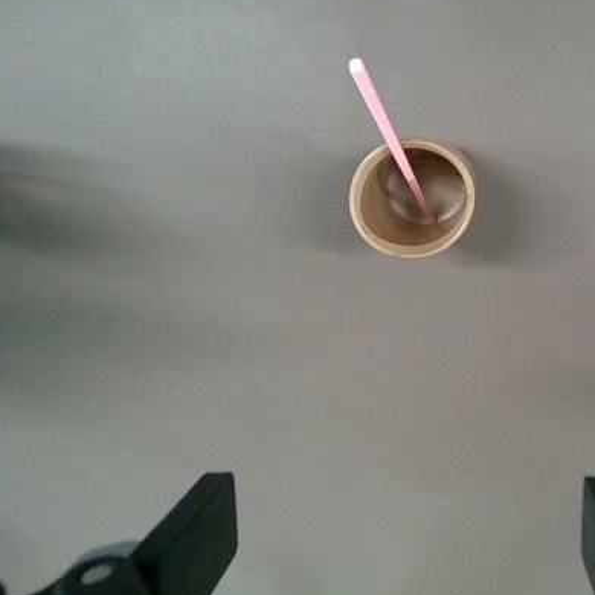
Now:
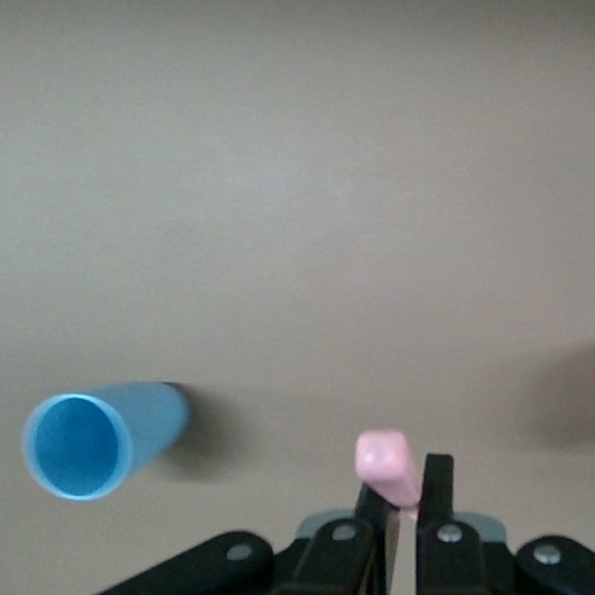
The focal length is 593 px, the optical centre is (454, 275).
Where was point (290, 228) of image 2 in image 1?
[70, 13]
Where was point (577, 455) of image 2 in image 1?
[351, 257]
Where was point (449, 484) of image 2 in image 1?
on the gripper
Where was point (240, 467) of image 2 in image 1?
[39, 254]
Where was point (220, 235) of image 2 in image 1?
out of view
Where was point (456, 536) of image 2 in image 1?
on the gripper
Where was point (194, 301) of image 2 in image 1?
out of view
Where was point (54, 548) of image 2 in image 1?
out of view
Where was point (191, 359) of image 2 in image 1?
out of view
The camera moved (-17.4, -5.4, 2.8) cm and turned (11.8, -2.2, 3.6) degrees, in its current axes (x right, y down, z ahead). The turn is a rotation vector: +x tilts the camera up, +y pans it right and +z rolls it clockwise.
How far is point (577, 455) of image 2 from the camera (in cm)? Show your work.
Same point in image 1: (351, 257)
Lens distortion: small
Without the rotation = (351, 257) rotated by (-11.8, 2.2, -3.6) degrees = (376, 386)
Parallax in x = 376 - 577 = -201 px
Pixels from centre = 376 - 454 = -78 px
Depth = (focal length · move right - pixels from centre · move ahead) / parallax = (593 · (-17.4) - (-78) · 2.8) / (-201) = (-10318.2 - (-218.4)) / (-201) = -10099.8 / (-201) = 50.2 cm
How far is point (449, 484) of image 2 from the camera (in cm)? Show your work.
Same point in image 1: it moves with the camera, so can't triangulate
Depth by eye ≈ 14.3 cm
